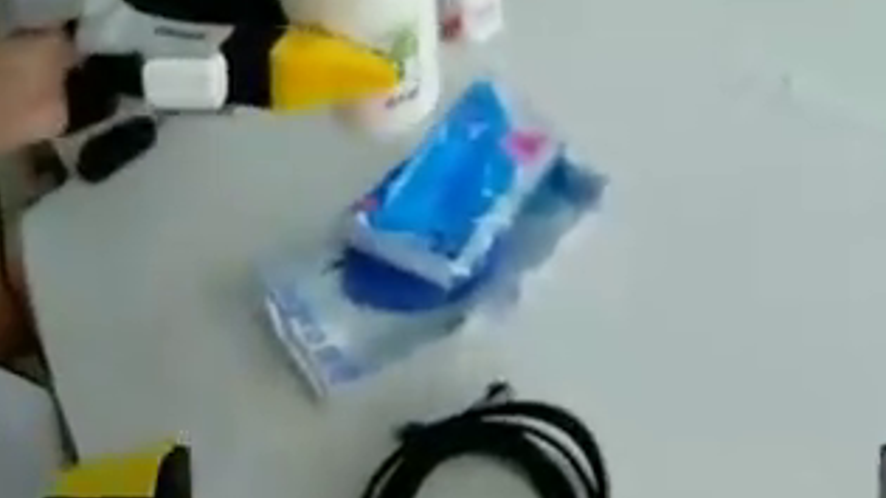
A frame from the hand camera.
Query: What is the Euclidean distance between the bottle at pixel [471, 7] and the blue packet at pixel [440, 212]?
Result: 17.6 cm
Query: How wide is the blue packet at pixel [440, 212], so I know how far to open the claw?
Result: 7.2 cm
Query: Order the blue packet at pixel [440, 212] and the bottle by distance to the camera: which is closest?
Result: the blue packet
